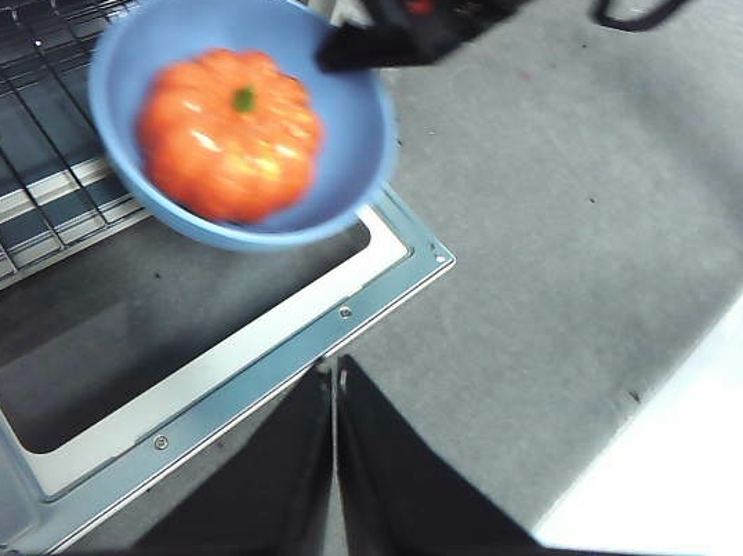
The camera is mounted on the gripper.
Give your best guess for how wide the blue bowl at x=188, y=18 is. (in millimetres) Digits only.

143

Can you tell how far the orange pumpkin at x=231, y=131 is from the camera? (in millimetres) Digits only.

297

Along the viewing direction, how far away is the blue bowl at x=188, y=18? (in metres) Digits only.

0.32

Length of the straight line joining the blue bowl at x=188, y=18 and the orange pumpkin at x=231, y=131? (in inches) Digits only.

3

